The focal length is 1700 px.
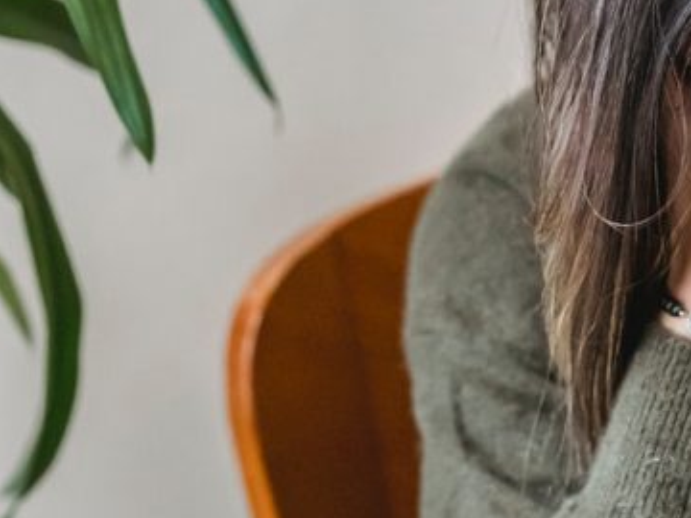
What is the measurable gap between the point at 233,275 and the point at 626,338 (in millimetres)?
461

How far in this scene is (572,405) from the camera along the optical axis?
0.78 m

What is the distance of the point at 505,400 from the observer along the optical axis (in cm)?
80

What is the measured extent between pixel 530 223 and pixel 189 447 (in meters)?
0.50

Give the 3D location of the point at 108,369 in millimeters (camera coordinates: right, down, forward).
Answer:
(-160, 75, 1192)

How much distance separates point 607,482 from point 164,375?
54 cm

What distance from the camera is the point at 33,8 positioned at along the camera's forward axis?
0.82 m

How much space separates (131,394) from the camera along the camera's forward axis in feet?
3.94

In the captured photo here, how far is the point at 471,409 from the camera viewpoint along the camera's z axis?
2.64ft

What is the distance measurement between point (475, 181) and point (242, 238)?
371mm

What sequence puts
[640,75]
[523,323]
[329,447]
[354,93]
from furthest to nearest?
[354,93] > [329,447] > [523,323] > [640,75]

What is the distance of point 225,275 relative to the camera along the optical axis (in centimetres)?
118

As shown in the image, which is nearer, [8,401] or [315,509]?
[315,509]

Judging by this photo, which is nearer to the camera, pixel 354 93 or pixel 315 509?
pixel 315 509

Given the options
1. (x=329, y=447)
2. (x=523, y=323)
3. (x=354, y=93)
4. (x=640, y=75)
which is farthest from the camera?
(x=354, y=93)

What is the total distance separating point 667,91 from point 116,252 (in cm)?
57

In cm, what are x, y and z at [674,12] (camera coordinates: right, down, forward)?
(13, -9, 64)

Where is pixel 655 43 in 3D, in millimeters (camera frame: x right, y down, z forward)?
(121, -84, 653)

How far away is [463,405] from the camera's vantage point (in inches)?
31.8

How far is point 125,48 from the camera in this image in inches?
29.3

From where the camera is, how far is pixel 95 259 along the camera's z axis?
1164 millimetres

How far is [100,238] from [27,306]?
0.23ft

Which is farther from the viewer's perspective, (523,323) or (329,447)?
(329,447)
